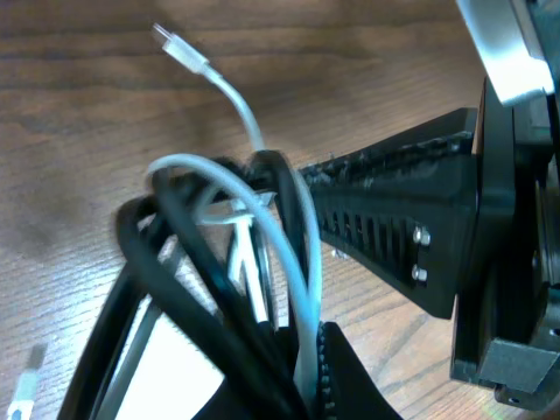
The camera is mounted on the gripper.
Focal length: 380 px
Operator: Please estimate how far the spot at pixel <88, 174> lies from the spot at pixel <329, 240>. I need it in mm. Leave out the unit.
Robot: 127
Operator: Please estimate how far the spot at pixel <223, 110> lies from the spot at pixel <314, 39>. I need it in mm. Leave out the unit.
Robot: 74
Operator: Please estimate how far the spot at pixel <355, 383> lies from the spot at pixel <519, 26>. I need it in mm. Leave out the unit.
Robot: 73
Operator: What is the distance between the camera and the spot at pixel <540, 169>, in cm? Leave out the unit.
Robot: 10.6
